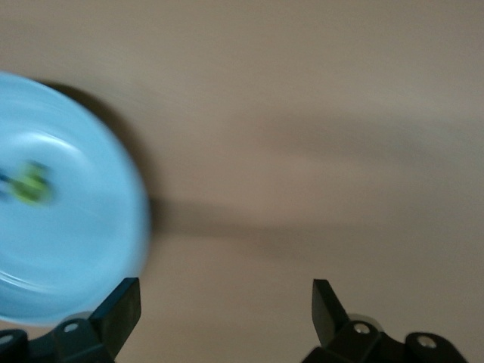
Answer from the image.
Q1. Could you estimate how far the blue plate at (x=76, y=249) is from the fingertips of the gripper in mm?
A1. 153

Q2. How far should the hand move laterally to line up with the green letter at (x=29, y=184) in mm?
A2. 160 to the left

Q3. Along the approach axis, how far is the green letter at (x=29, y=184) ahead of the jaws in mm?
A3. 71

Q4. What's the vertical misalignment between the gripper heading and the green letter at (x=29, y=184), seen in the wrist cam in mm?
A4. 56 up

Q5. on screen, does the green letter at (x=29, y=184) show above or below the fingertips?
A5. above

